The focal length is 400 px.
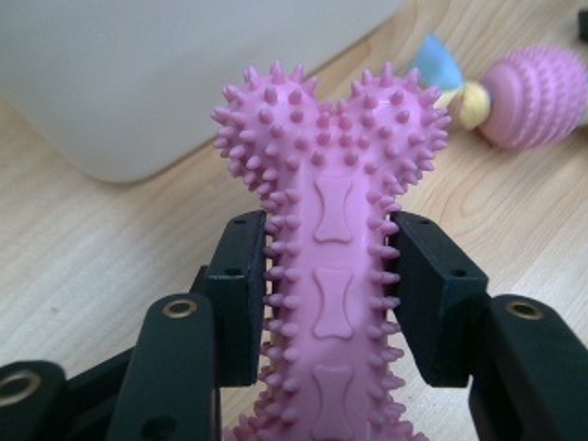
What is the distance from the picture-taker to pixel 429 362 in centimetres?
7.5

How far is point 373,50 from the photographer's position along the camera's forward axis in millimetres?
271

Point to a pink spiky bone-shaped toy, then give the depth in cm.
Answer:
[331,239], 7.6 cm

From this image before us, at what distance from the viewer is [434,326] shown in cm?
7.2

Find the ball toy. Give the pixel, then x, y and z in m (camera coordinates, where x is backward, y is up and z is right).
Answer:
(537, 94), at (-0.206, 0.065, 0.126)

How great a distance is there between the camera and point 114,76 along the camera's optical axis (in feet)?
0.460

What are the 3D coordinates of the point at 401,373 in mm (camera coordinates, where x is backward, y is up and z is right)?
(-200, -77, 54)

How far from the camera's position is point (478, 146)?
0.252 metres

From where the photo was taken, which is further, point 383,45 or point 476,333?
point 383,45

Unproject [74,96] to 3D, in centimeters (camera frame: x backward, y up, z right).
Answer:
(-13.9, 4.4, -7.8)

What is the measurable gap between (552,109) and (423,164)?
16.9cm

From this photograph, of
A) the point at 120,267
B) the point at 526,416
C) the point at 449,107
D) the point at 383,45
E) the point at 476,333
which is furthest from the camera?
the point at 383,45

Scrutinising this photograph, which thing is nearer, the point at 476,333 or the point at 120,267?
the point at 476,333

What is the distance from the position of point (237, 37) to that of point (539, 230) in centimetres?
19.9

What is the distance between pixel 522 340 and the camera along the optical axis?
0.060 meters

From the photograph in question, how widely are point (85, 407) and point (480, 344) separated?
0.067 metres

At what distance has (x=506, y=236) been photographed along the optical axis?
231 millimetres

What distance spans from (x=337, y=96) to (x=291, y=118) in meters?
0.185

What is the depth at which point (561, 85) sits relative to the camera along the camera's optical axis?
20.5cm
